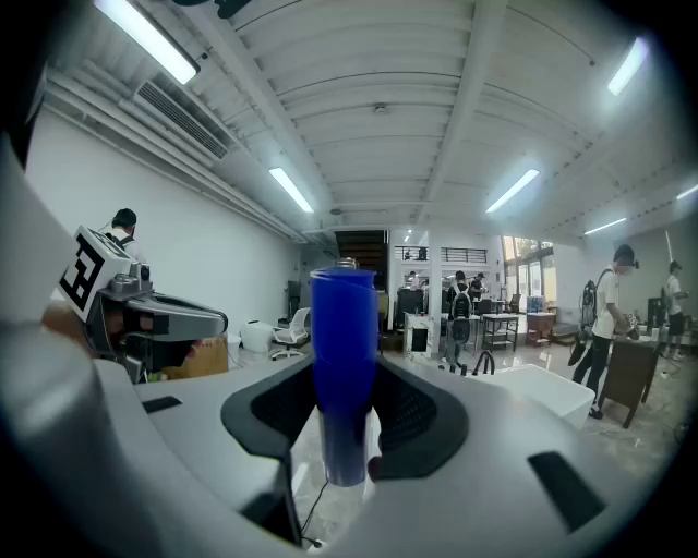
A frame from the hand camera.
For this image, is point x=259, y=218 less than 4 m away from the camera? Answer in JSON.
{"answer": true}
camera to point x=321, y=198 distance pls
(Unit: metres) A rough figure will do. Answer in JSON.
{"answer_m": 2.80}
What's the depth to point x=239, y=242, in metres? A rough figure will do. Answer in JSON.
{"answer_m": 2.86}
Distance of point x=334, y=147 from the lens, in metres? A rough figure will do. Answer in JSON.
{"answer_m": 1.71}
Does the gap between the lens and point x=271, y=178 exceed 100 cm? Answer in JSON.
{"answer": true}
